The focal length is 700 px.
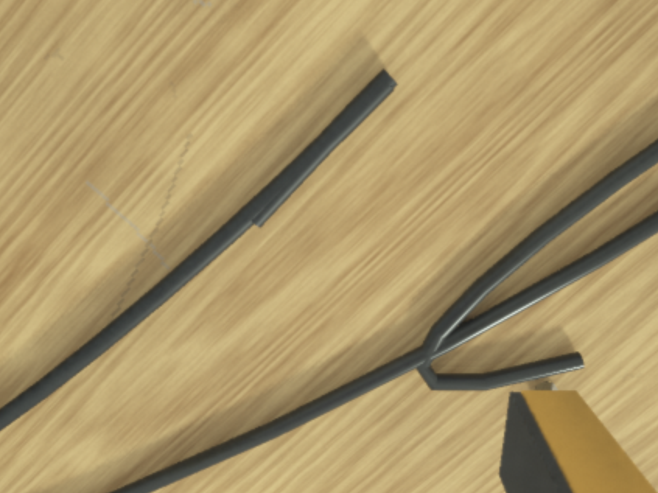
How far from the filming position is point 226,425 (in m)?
0.154

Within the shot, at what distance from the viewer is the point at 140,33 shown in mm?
125

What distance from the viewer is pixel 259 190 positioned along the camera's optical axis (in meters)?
0.137

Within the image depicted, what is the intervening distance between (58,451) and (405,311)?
0.082 meters

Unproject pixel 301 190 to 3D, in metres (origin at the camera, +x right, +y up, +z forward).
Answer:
(-0.006, 0.011, 0.137)

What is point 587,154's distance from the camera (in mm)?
140

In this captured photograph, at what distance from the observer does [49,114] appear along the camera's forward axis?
0.421ft

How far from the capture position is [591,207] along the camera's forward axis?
0.140 meters

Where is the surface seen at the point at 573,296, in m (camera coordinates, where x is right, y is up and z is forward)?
(0.051, -0.010, 0.150)

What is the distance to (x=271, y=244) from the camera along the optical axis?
0.461 ft

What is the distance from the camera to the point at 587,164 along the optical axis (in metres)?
0.141

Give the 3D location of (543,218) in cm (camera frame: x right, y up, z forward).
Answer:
(4.3, 0.6, 14.4)

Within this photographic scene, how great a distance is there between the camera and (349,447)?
158 mm
